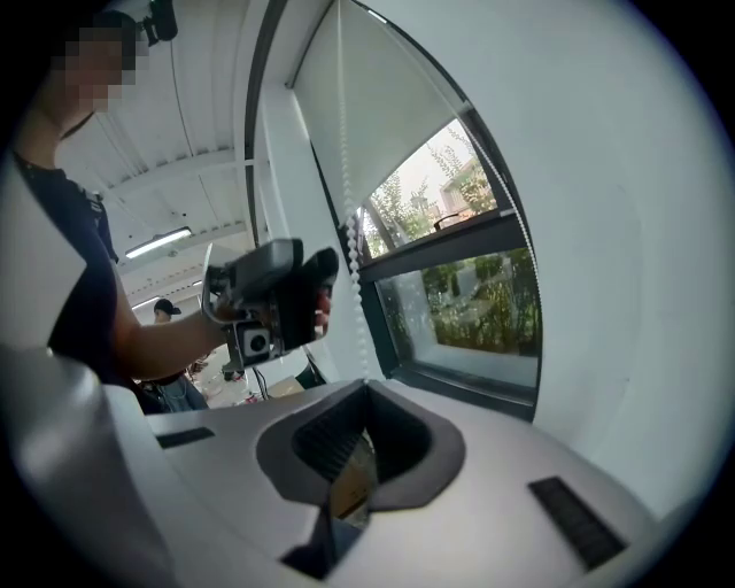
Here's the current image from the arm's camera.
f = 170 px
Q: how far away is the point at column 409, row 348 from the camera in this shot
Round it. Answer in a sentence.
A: In this image, the depth of the point at column 409, row 348 is roughly 40 inches.
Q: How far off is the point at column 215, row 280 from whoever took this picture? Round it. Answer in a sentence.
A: In this image, the depth of the point at column 215, row 280 is roughly 6 inches.
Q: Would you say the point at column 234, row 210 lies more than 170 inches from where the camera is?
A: no
